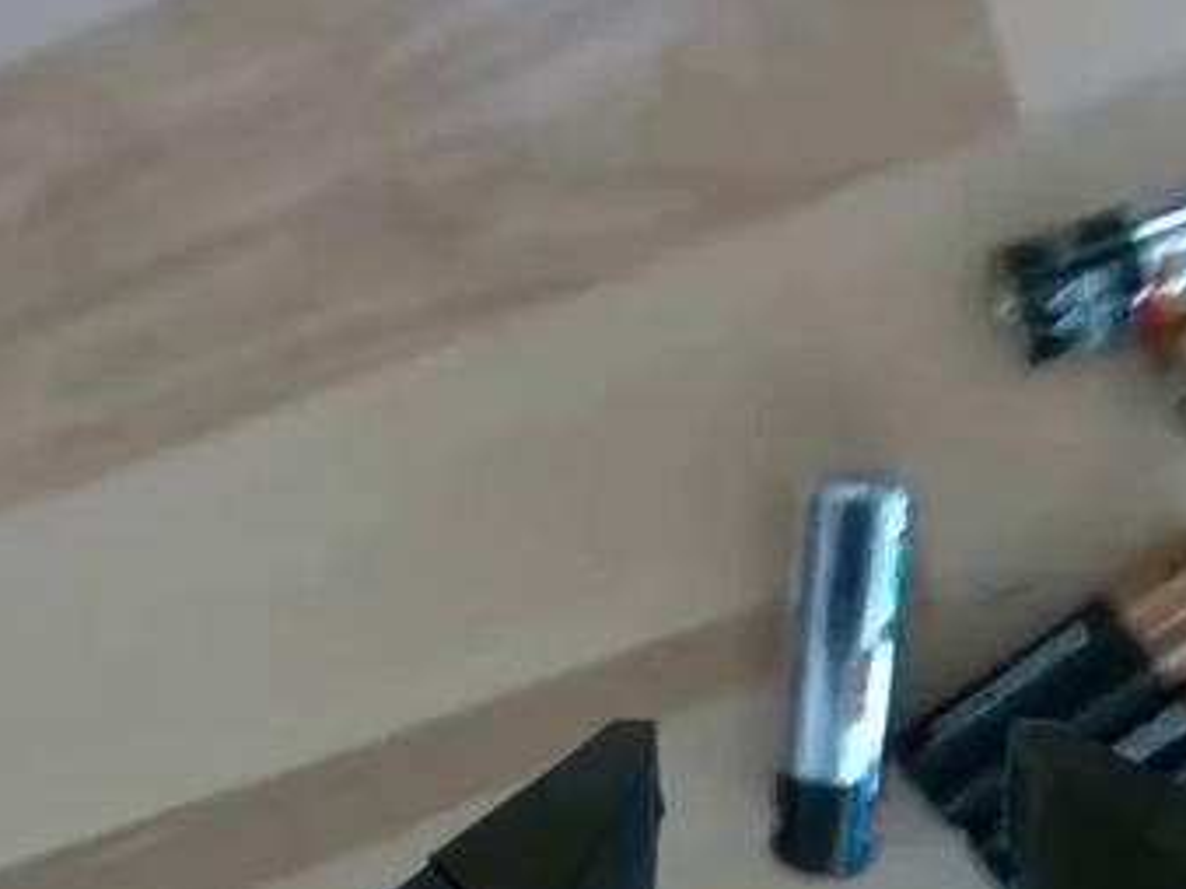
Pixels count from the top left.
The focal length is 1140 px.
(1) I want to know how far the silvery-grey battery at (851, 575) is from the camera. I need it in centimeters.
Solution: About 13.8 centimeters.
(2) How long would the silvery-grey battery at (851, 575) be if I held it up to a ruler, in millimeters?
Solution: About 52 millimeters.
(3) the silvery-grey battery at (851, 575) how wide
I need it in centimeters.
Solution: About 1.3 centimeters.
